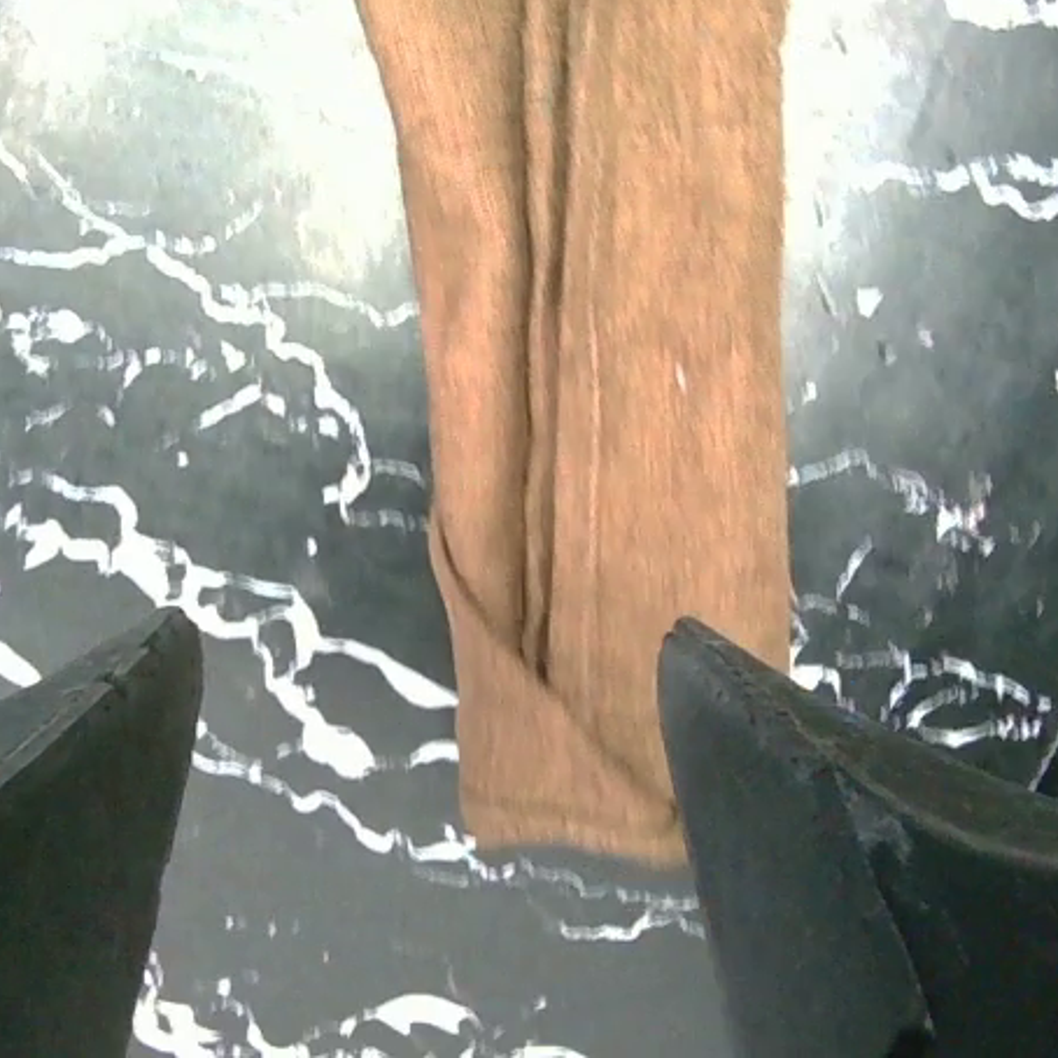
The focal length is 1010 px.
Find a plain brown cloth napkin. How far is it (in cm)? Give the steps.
Pixel: (579, 54)
Edge pixels: (429, 402), (781, 400)
Size in the image = √((781 - 429)² + (402 - 400)²) = 352 px
Physical size ≈ 8.0 cm
Distance from the camera = focal length · physical size / size in the image = 1010 · 8.0 / 352 = 23.0 cm
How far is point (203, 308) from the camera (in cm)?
24.9
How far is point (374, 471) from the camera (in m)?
0.26
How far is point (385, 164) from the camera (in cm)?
24.0
